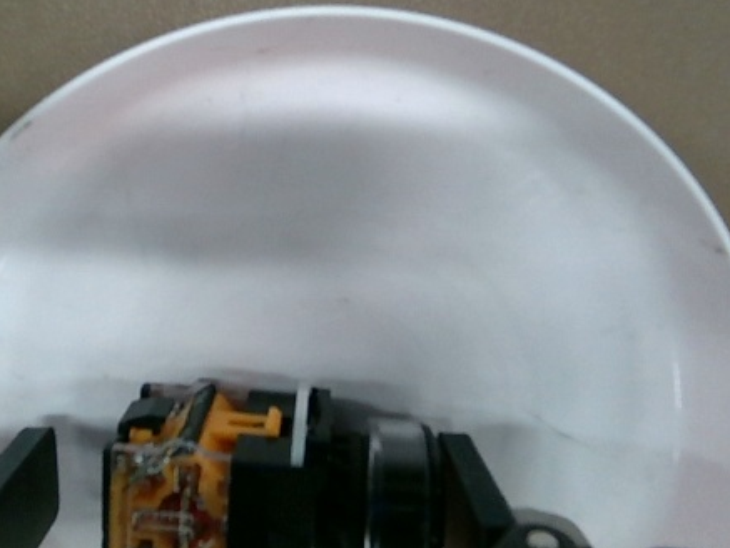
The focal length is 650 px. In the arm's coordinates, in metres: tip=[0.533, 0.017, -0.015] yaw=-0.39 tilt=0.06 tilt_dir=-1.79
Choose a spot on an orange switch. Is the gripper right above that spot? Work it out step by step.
Orange switch: pixel (259, 502)
Going straight down, the gripper lands at: (252, 448)
Gap right in the picture ≈ 0.003 m
Gap up in the picture ≈ 0.011 m, after correcting for the viewing angle (in raw pixels, the point is below the landing spot)
Picture right, in the arm's axes = (cos(yaw), sin(yaw)) = (cos(-0.39), sin(-0.39)) = (0.925, -0.380)
Picture up, in the arm's axes = (-sin(yaw), cos(yaw)) = (0.380, 0.925)
Move = gap right × picture right + gap up × picture up = 0.003 × (0.925, -0.380) + 0.011 × (0.380, 0.925) = (0.007, 0.009) m
Goal = tip + move = (0.533, 0.017) + (0.007, 0.009) = (0.540, 0.026) m
Distance to move = √(0.007² + 0.009²) = 0.011 m
Lined up (within 0.02 m)? 0.011 < 0.02, so yes
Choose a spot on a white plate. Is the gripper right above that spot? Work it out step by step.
White plate: pixel (324, 144)
Going straight down, the gripper lands at: (252, 448)
Gap right in the picture ≈ 0.018 m
Gap up in the picture ≈ 0.078 m
Picture right, in the arm's axes = (cos(yaw), sin(yaw)) = (cos(-0.39), sin(-0.39)) = (0.925, -0.380)
Picture up, in the arm's axes = (-sin(yaw), cos(yaw)) = (0.380, 0.925)
Move = gap right × picture right + gap up × picture up = 0.018 × (0.925, -0.380) + 0.078 × (0.380, 0.925) = (0.046, 0.065) m
Goal = tip + move = (0.533, 0.017) + (0.046, 0.065) = (0.579, 0.082) m
Distance to move = √(0.046² + 0.065²) = 0.080 m
Lined up (within 0.02 m)? 0.080 ≥ 0.02, so no
